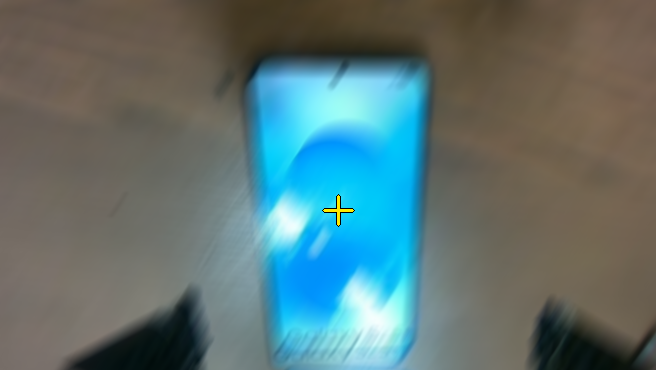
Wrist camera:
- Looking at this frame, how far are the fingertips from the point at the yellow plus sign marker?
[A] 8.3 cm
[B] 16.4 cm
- [A] 8.3 cm
